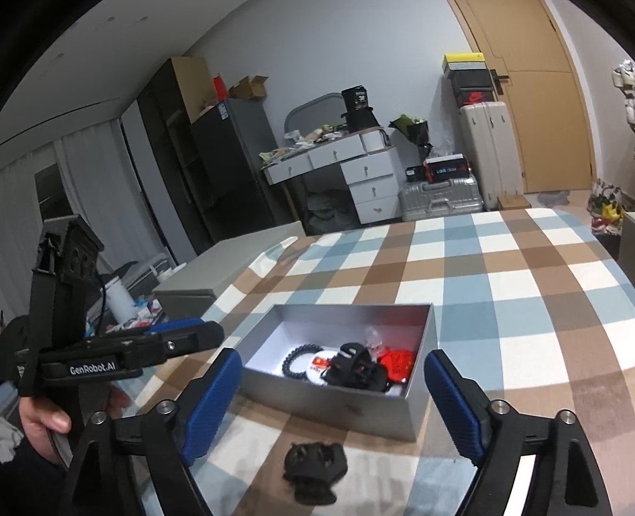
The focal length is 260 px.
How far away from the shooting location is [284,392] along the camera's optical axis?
197 millimetres

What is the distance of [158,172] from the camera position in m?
2.478

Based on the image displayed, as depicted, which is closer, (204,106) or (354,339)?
(354,339)

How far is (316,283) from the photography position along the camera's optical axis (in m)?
0.467

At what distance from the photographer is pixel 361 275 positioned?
0.433 m

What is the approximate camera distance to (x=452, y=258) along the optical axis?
14.66 inches

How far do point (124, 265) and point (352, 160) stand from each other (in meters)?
2.200

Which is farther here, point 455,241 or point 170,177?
point 170,177

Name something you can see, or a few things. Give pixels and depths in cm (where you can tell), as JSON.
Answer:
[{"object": "white desk", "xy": [349, 171], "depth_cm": 170.8}, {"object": "open silver box", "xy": [327, 406], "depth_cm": 17.5}, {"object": "black bead bracelet", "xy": [298, 361]}]

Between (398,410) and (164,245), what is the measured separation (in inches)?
135.48

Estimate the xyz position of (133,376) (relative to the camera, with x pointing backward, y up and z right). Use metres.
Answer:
(-0.106, -0.060, -0.101)

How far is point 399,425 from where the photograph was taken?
14.9 cm

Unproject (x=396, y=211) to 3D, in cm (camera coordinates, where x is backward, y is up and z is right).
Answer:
(-171.6, 32.0, 52.6)

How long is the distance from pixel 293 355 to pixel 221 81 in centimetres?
261.5

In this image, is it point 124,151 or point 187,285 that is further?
point 124,151

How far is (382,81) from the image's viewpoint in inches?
65.95

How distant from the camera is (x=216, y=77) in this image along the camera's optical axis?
1934mm

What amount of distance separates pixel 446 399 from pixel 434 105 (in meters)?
2.131
